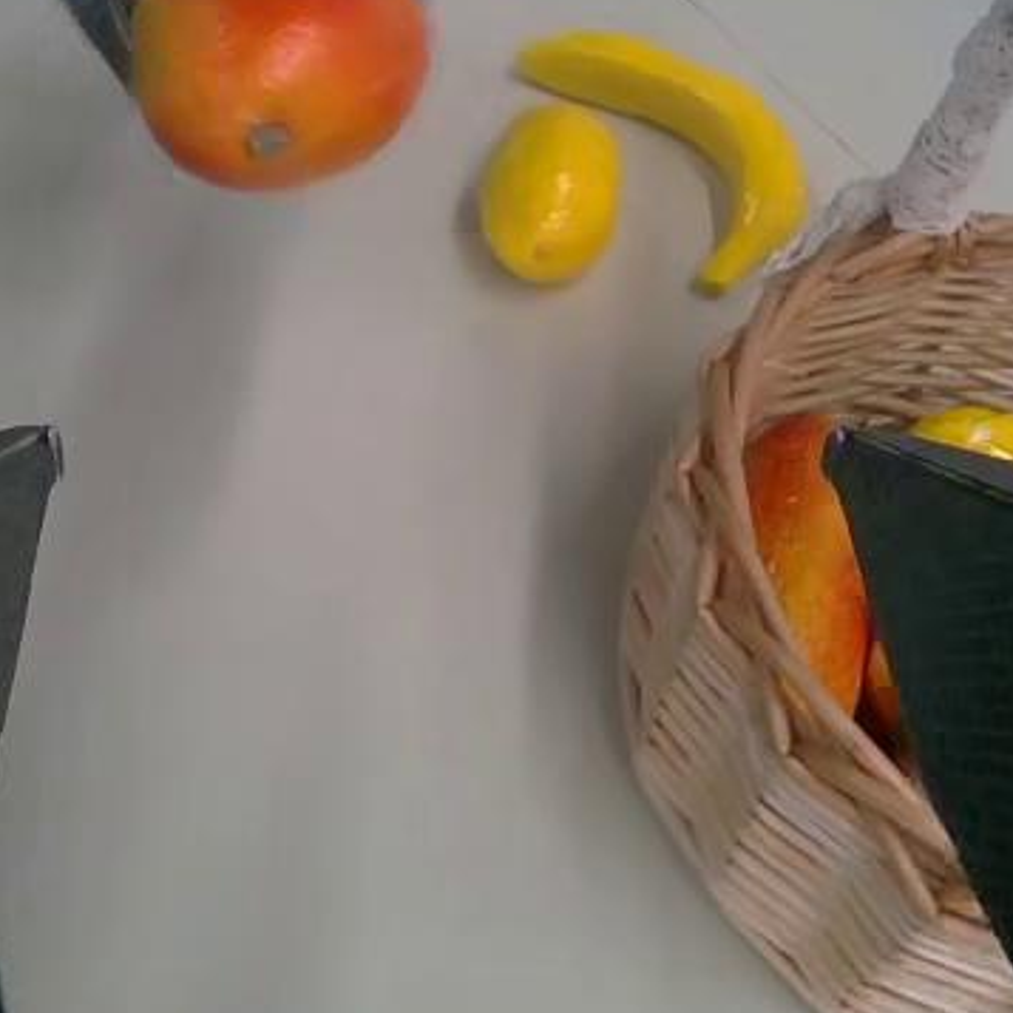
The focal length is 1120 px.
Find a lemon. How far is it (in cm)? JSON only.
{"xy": [554, 168], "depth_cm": 39.6}
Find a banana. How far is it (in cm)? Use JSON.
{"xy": [617, 72], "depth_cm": 45.6}
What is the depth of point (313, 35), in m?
0.235
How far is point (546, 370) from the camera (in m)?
0.387
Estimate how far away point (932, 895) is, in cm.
19.1
